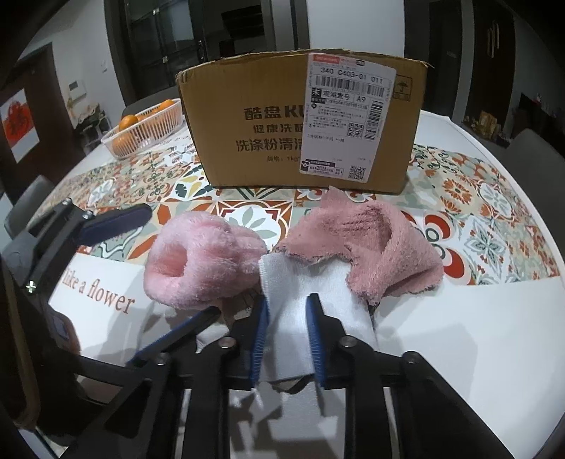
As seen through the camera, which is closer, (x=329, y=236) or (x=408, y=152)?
(x=329, y=236)

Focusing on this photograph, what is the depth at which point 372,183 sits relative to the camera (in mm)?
213

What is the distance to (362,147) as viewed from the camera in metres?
0.183

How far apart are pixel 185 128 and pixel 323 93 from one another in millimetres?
456

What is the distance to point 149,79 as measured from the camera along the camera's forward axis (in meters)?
1.132

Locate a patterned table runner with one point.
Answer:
[476, 212]

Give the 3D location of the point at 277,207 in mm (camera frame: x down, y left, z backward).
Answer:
(-37, 9, -221)

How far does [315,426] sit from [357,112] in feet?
0.776

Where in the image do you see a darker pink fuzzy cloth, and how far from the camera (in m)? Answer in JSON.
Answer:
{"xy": [367, 244], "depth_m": 0.160}

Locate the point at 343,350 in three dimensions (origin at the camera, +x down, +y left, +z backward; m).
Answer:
(0.041, -0.022, -0.074)

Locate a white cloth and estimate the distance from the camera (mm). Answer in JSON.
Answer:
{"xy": [300, 311], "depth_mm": 122}

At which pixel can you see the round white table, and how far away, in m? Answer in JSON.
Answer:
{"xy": [459, 335], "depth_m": 0.117}

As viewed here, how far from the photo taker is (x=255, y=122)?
0.179 metres

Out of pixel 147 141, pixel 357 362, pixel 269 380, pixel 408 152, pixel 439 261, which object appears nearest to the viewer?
pixel 357 362

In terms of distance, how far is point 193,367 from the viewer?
0.069 metres

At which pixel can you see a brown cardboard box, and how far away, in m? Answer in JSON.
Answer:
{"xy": [297, 122], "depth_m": 0.174}

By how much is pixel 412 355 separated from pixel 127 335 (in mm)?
205

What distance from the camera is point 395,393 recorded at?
0.062 metres

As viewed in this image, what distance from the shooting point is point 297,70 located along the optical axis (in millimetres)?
135

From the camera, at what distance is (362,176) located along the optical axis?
20.8 centimetres

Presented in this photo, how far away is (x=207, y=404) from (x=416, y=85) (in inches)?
9.25

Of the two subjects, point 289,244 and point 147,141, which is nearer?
point 289,244
